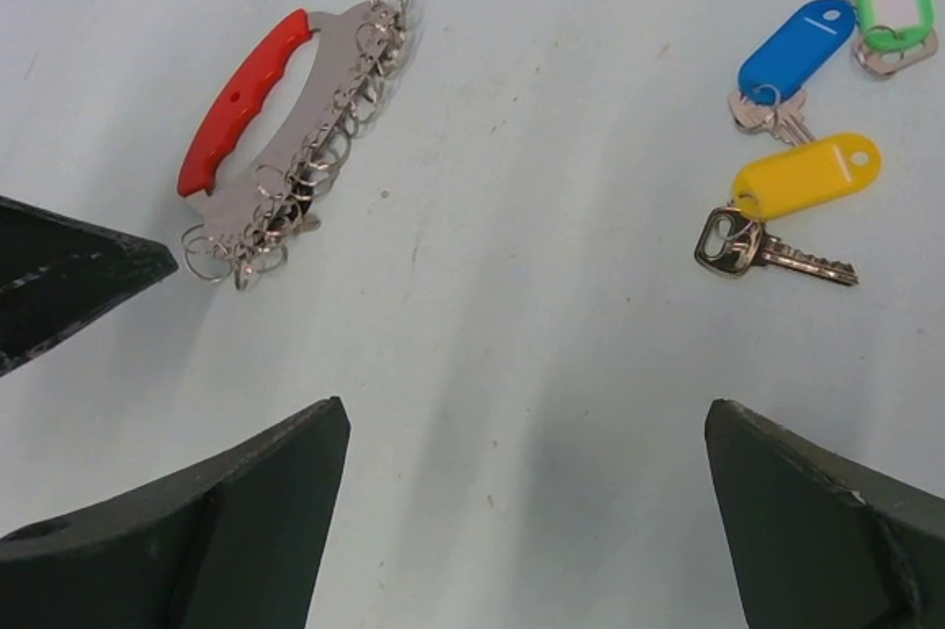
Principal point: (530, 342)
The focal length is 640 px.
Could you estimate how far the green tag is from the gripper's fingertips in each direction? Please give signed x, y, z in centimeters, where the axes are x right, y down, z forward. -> (13.0, -13.6, 7.4)
